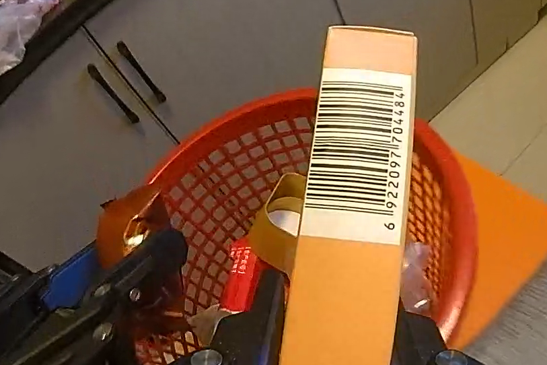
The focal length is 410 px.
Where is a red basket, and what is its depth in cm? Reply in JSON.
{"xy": [218, 178], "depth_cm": 28.1}
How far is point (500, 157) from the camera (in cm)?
99.9
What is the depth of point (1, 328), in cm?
12.7
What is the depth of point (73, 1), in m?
0.467
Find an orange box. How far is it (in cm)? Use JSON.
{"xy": [352, 232], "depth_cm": 8.8}
